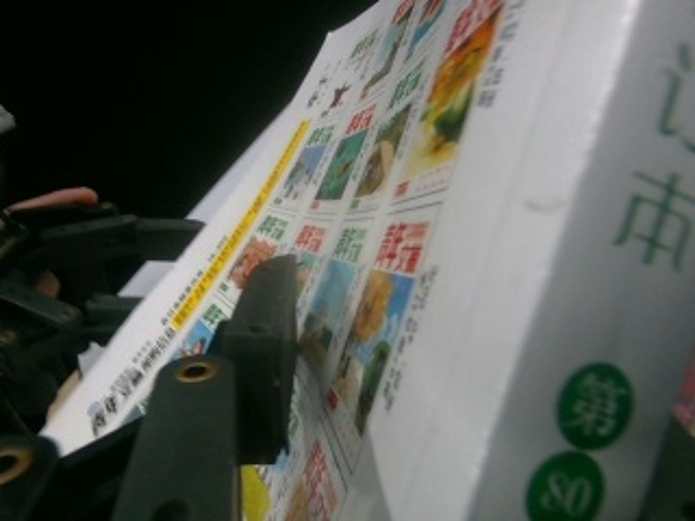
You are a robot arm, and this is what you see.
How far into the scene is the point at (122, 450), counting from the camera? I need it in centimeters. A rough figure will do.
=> 7
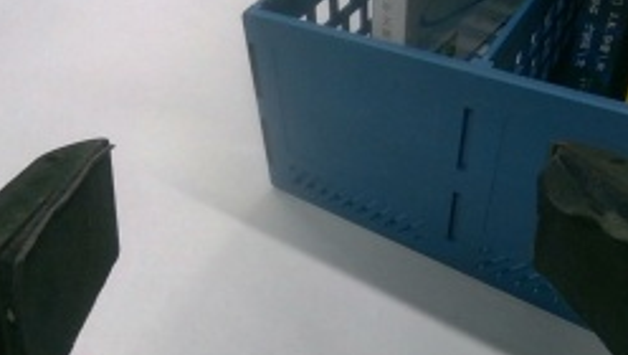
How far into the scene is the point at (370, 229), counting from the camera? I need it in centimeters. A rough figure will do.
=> 23
